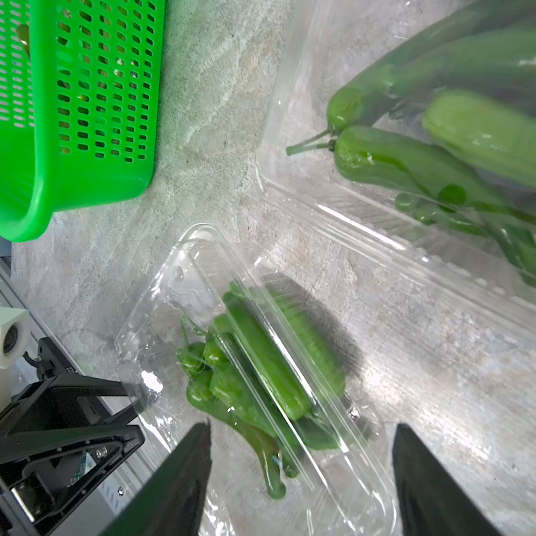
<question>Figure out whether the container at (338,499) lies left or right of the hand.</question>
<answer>right</answer>
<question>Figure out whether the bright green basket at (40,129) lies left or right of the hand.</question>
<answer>left</answer>
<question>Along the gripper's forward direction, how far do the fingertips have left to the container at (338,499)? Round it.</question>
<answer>6cm</answer>
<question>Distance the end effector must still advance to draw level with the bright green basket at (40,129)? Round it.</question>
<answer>12cm</answer>
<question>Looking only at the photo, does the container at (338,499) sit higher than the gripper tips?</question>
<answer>no</answer>
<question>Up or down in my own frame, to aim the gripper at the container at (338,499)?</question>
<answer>down</answer>
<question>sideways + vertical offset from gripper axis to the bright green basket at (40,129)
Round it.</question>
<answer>left by 15cm, then up by 8cm</answer>
